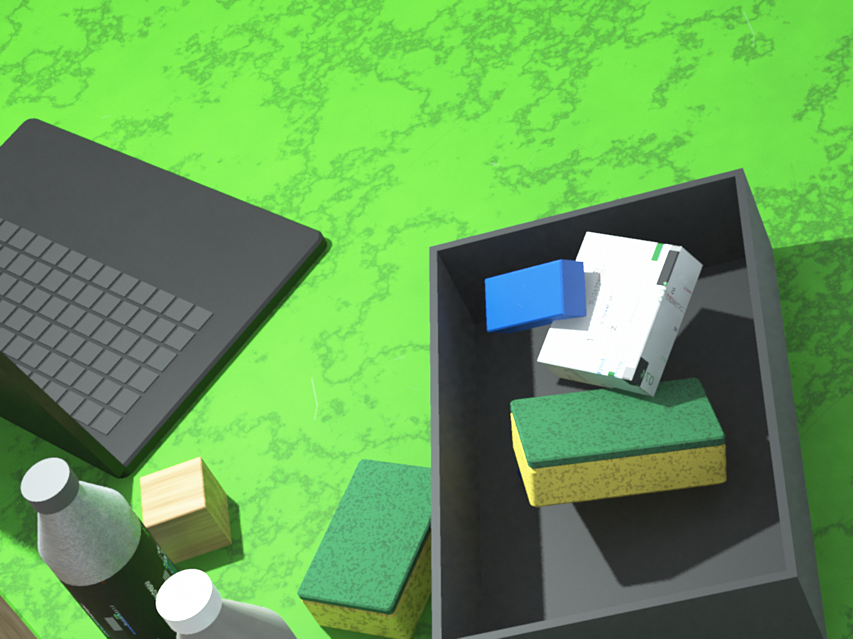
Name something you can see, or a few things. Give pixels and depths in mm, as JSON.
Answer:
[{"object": "block", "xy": [185, 510], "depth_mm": 1460}, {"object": "box", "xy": [623, 314], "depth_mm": 1386}]

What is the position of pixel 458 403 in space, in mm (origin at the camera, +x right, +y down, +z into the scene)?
(20, 51, 1443)

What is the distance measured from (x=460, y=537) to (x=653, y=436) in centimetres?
12.7

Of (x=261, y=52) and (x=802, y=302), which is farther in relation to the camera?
(x=261, y=52)

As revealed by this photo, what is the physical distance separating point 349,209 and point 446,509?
34.5 centimetres

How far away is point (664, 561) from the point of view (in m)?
1.359

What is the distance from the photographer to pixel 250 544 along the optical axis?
1480mm

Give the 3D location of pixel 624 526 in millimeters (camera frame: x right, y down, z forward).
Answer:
(115, 120, 1385)

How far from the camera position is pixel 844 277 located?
1452 millimetres

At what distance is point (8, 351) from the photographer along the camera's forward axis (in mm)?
1653

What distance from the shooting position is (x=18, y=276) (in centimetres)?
170.1

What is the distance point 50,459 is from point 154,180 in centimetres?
40.3

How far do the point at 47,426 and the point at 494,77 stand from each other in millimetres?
403

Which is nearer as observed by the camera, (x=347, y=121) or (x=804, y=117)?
(x=804, y=117)

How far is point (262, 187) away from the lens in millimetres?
1690

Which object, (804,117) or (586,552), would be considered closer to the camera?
(586,552)

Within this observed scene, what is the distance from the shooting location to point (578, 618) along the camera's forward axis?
1.265m

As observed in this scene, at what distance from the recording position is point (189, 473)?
1.478m
